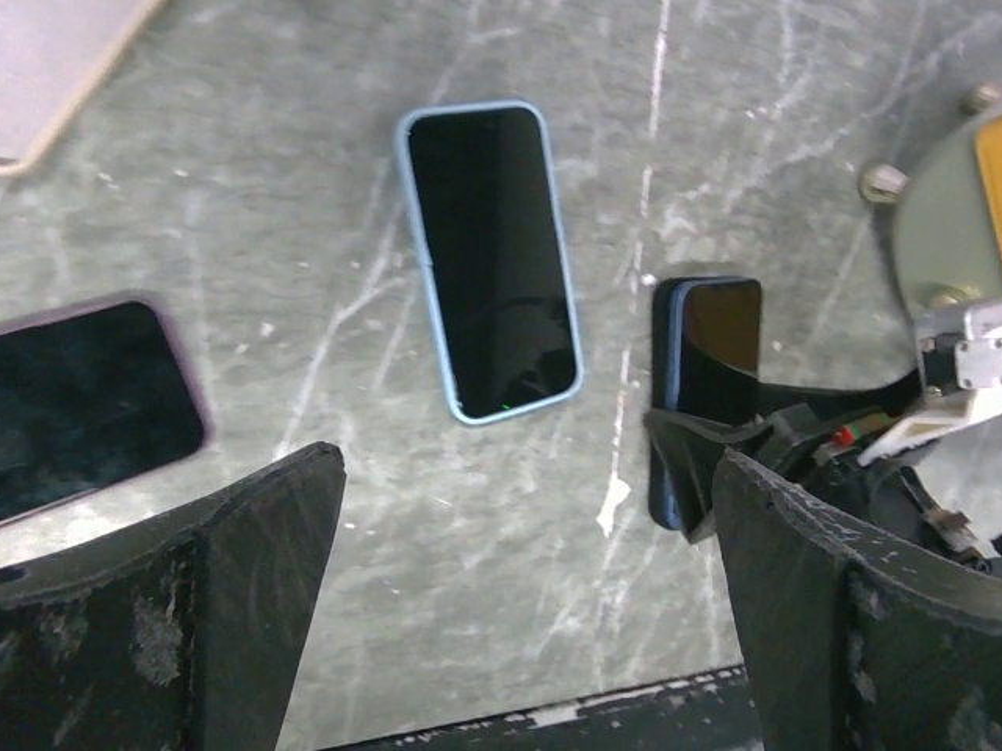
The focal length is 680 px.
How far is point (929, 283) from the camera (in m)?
0.44
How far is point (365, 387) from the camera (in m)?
0.32
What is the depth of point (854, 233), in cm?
46.2
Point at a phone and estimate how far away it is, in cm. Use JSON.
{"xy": [473, 147], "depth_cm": 31.9}
